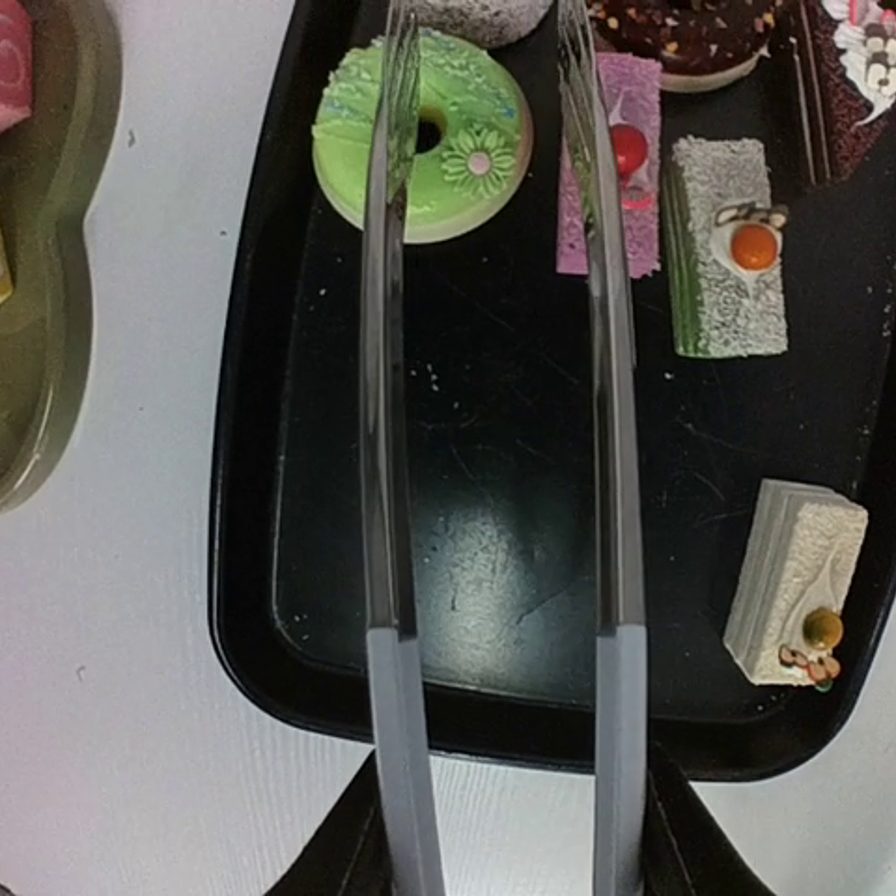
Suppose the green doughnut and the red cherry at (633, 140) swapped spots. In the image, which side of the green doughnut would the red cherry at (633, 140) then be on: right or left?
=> left
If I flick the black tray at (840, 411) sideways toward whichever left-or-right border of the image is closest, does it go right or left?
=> right
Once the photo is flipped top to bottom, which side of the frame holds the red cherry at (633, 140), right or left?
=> right
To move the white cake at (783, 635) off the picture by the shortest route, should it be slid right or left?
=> right
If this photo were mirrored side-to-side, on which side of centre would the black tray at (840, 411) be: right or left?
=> left
